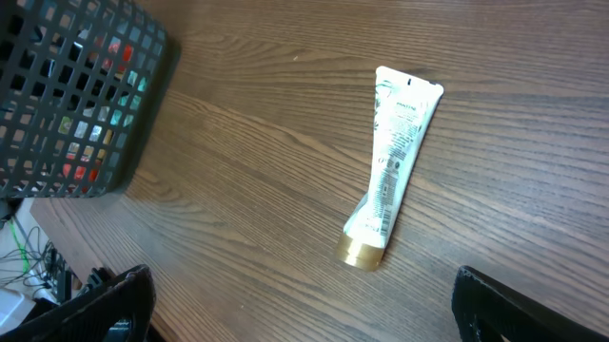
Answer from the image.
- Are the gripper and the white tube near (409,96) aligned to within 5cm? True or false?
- False.
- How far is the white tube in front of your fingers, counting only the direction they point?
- Roughly 24.7cm.
